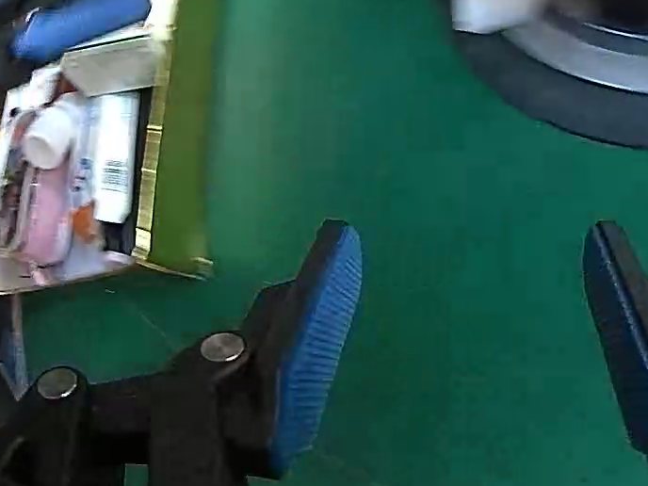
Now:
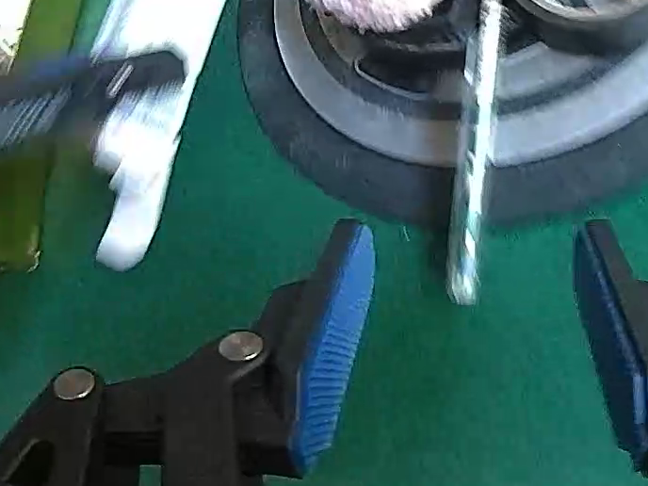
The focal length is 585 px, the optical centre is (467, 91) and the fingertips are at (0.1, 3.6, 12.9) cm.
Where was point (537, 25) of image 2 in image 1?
out of view
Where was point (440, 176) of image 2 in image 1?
out of view
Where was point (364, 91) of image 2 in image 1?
[602, 41]
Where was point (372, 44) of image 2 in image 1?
out of view
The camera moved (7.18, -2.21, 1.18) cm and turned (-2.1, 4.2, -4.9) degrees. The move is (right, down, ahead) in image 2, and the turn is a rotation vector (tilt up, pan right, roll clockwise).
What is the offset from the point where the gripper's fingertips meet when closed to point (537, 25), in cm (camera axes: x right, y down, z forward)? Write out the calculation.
In image 1: out of view, so can't triangulate
Depth ≈ 17.8 cm
Right of the camera = (x − centre x) × depth / focal length = (537 − 467) × 17.8 / 585 = 2.1 cm
Down from the camera = (y − centre y) × depth / focal length = (25 − 91) × 17.8 / 585 = -2.0 cm
Offset = (right, down, depth) − fingertips = (2.1, -2.0, 17.8) − (0.1, 3.6, 12.9) = (2.0, -5.6, 4.9) cm
Would the fingertips close on that exact spot? no
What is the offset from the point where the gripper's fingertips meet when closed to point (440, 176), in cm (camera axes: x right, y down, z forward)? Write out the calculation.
In image 1: out of view, so can't triangulate
Depth ≈ 18.1 cm
Right of the camera = (x − centre x) × depth / focal length = (440 − 467) × 18.1 / 585 = -0.8 cm
Down from the camera = (y − centre y) × depth / focal length = (176 − 91) × 18.1 / 585 = 2.6 cm
Offset = (right, down, depth) − fingertips = (-0.8, 2.6, 18.1) − (0.1, 3.6, 12.9) = (-0.9, -1.0, 5.2) cm
Would the fingertips close on that exact spot? no
